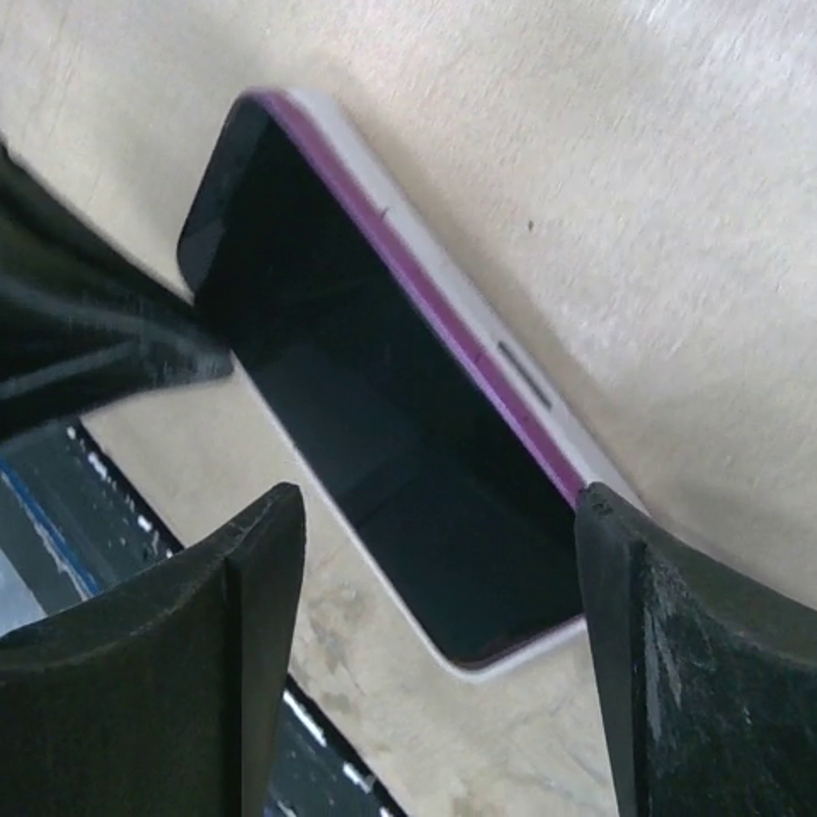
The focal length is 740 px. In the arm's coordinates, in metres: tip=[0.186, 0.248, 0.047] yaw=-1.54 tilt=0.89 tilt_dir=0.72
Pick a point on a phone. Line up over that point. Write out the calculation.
Phone: at (451, 455)
Spot straight below the gripper: (509, 465)
Offset right in the picture ≈ -0.017 m
Offset up in the picture ≈ -0.001 m
Picture right, in the arm's axes = (cos(yaw), sin(yaw)) = (cos(-1.54), sin(-1.54)) = (0.031, -1.000)
Picture up, in the arm's axes = (-sin(yaw), cos(yaw)) = (1.000, 0.031)
Move = offset right × picture right + offset up × picture up = -0.017 × (0.031, -1.000) + (-0.001) × (1.000, 0.031) = (-0.002, 0.017) m
New position = tip + move = (0.186, 0.248) + (-0.002, 0.017) = (0.184, 0.265) m
Length of the move = √((-0.002)² + 0.017²) = 0.017 m
Lined up before moving (within 0.02 m)? 0.017 < 0.02, so yes
